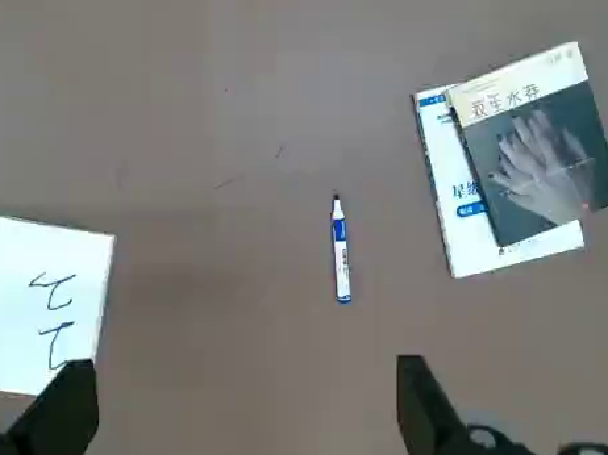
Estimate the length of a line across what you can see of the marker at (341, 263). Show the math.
Real span ≈ 13.8 cm
Endpoints: (336, 195), (344, 304)
Apparent span = √((344 − 336)² + (304 − 195)²) = 109 px
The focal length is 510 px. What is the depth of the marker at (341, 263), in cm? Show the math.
Distance = focal length × real span ÷ apparent span = 510 × 13.8 ÷ 109 = 64.6 cm
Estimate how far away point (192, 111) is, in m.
0.623
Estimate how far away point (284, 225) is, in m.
0.638
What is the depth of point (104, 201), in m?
0.626
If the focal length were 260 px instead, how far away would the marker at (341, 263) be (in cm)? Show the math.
Distance = focal length × real span ÷ apparent span = 260 × 13.8 ÷ 109 = 32.9 cm
